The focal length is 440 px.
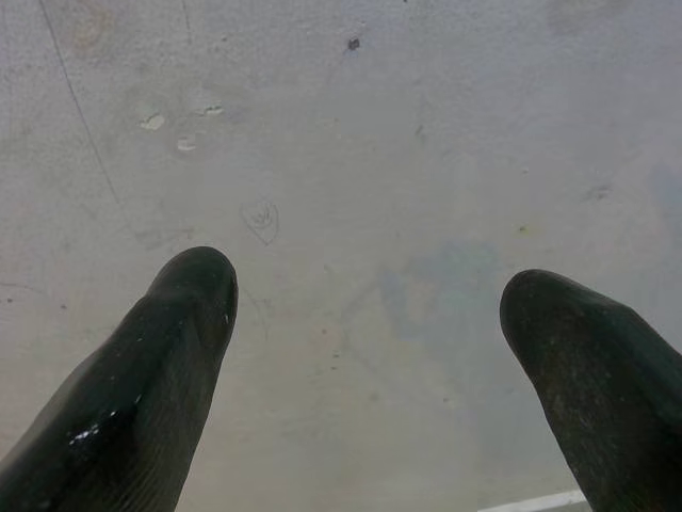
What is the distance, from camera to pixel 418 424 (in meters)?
0.545

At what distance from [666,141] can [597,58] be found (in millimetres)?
110

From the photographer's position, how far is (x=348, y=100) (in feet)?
1.010

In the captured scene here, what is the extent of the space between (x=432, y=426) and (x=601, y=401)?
0.523 m

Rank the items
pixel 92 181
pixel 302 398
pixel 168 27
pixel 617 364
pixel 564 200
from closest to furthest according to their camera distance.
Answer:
pixel 617 364, pixel 168 27, pixel 92 181, pixel 564 200, pixel 302 398

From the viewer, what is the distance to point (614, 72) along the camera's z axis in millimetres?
321

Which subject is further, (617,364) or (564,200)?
(564,200)

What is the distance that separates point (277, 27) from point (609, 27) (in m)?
0.232

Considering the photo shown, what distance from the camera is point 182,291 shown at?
0.262ft

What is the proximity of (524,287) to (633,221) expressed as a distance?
1.285ft

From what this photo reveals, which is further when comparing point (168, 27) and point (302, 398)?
point (302, 398)

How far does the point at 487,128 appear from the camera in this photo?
332mm

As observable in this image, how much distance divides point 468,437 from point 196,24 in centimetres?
55.6

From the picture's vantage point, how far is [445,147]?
33.7 centimetres

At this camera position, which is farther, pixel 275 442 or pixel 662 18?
pixel 275 442

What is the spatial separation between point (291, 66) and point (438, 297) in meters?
0.253

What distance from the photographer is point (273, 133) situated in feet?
1.035

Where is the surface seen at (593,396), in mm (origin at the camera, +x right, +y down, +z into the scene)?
(42, 23, 71)

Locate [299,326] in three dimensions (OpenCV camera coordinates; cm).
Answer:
(-4.1, 7.0, 42.9)

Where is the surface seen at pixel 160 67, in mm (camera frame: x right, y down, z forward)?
(-119, -124, 283)

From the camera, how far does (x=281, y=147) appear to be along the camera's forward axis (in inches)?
12.67

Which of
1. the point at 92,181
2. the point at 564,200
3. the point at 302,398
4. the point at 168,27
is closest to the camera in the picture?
the point at 168,27

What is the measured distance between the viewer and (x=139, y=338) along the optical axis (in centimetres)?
6.6
